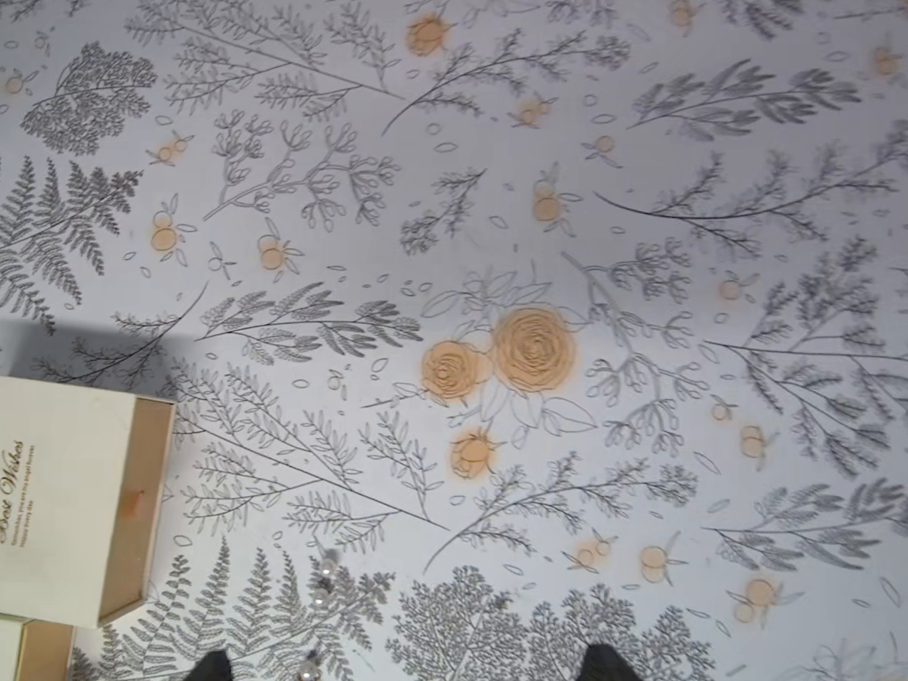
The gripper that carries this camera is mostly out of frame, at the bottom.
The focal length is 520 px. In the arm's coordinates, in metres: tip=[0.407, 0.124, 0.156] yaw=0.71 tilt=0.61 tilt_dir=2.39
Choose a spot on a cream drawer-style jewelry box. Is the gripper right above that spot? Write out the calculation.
Cream drawer-style jewelry box: at (37, 499)
Going straight down, the gripper lands at: (429, 549)
Error right in the image ≈ -0.166 m
Error up in the image ≈ 0.021 m
Image right, in the arm's axes = (cos(yaw), sin(yaw)) = (cos(0.71), sin(0.71)) = (0.758, 0.652)
Image up, in the arm's axes = (-sin(yaw), cos(yaw)) = (-0.652, 0.758)
Move = error right × image right + error up × image up = -0.166 × (0.758, 0.652) + 0.021 × (-0.652, 0.758) = (-0.140, -0.092) m
Goal = tip + move = (0.407, 0.124) + (-0.140, -0.092) = (0.267, 0.032) m
Distance to move = √((-0.140)² + (-0.092)²) = 0.168 m
Lined up (within 0.02 m)? 0.168 ≥ 0.02, so no
